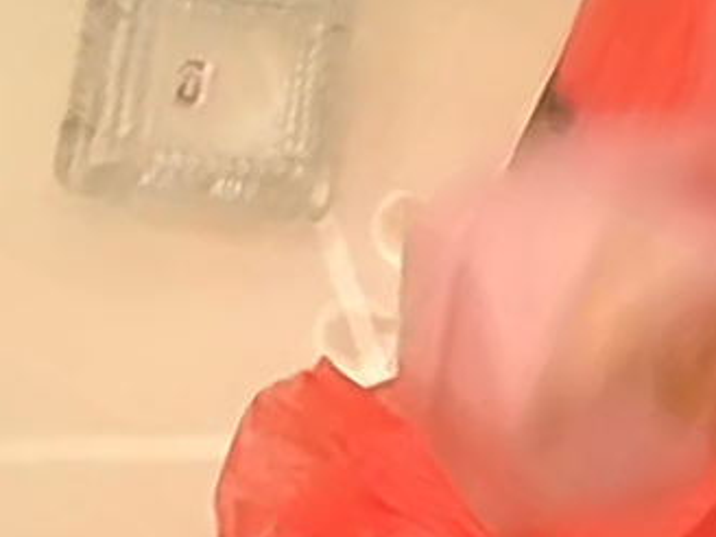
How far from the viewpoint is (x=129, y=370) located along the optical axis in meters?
0.784

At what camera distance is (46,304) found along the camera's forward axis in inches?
31.32

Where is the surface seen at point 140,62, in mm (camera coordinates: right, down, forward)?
(-123, -117, 796)

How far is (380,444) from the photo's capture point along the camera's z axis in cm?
30.7

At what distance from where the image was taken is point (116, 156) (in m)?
0.791

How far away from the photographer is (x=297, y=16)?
802mm

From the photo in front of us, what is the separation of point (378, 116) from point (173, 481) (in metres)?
0.230

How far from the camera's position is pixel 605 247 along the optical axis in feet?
1.000

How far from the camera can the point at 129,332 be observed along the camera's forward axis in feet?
2.578

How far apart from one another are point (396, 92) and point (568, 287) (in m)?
0.492

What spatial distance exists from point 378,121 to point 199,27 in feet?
0.384

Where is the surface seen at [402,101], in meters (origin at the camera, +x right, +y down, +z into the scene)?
(0.025, -0.093, 0.784)

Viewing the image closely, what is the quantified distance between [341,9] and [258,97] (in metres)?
0.071

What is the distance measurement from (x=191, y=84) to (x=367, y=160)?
0.109 metres

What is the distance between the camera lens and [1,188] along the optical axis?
2.644 ft

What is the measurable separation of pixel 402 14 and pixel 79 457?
304 mm

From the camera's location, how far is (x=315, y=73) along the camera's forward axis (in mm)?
790

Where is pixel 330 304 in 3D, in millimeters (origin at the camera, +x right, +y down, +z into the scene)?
(-15, 20, 780)

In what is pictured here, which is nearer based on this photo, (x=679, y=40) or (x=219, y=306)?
(x=679, y=40)

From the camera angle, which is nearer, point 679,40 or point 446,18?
point 679,40

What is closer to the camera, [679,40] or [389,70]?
[679,40]
